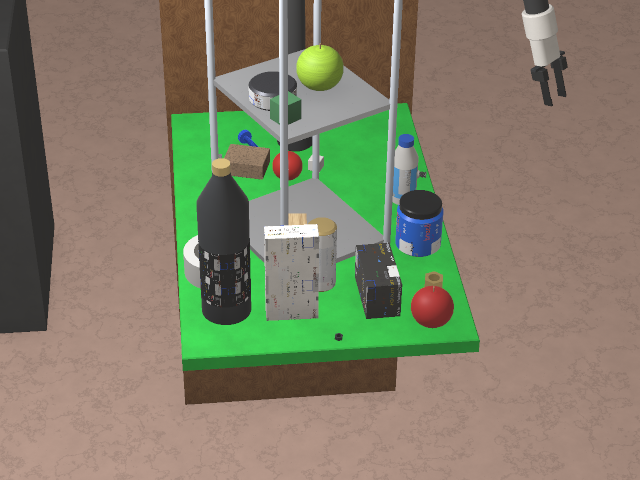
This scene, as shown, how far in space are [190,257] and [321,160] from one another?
431mm

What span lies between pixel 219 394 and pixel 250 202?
916mm

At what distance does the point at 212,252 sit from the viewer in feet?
7.727

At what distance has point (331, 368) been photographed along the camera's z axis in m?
3.498

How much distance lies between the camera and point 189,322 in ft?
8.043

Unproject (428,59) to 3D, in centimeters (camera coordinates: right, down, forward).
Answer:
(38.4, -63.9, 494.2)

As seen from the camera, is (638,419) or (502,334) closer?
(638,419)

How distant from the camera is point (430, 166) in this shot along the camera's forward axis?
4.396m

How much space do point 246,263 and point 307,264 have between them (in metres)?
0.105

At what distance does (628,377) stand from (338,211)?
4.129 ft

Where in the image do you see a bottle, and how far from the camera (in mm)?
[405, 167], 2689 mm

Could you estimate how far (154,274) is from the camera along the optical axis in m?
3.941

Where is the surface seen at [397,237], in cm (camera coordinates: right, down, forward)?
(14.5, -0.5, 261.2)

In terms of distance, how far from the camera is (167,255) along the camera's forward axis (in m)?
4.013

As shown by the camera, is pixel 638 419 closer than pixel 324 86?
No

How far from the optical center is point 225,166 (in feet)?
7.508

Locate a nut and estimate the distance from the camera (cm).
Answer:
(433,279), 255.0 cm

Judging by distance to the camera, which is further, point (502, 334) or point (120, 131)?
point (120, 131)

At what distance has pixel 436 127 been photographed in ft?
15.029
